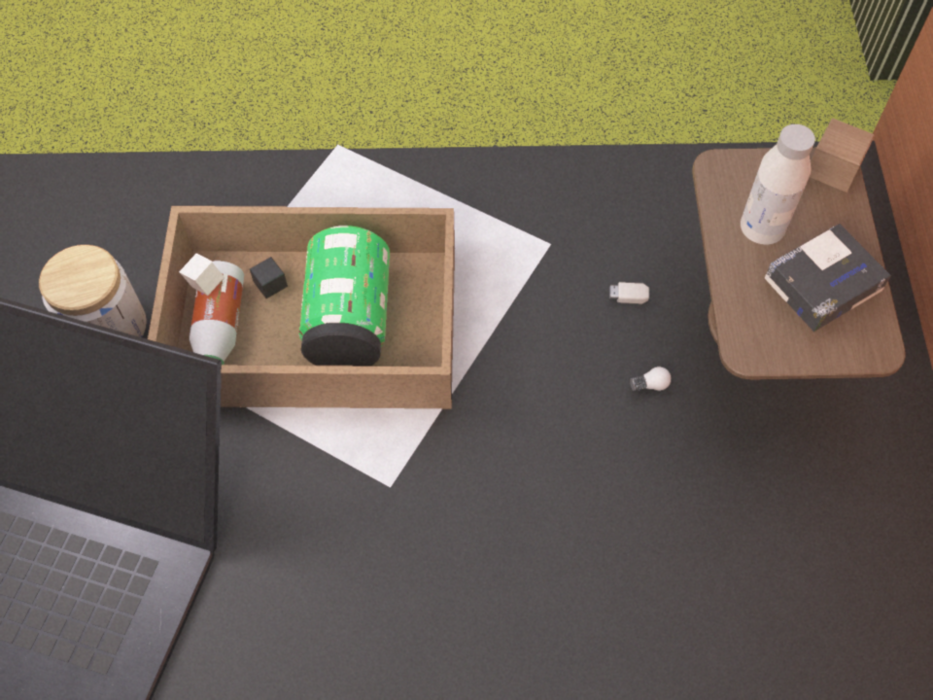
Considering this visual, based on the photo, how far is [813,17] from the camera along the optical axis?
2438 mm

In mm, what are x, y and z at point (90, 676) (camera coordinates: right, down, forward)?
(-338, 293, 989)

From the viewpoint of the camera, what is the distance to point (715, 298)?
3.417 feet

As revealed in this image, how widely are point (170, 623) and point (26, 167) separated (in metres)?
0.595

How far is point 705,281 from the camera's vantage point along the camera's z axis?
1.206m

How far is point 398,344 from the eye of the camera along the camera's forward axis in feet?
3.823

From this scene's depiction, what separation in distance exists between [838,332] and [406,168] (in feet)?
1.737

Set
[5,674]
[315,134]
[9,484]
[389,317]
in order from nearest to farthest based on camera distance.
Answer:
[5,674], [9,484], [389,317], [315,134]

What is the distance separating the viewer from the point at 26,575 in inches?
40.75

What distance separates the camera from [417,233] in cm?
119.1

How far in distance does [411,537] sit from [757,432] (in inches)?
14.41

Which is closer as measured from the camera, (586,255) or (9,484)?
(9,484)

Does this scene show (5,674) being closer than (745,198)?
Yes

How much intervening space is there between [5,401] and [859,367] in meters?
0.787

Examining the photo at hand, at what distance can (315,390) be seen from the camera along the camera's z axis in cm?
109.8

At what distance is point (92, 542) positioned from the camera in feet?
3.442

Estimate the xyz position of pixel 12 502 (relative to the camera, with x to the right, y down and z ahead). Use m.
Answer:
(-0.443, 0.148, 1.071)
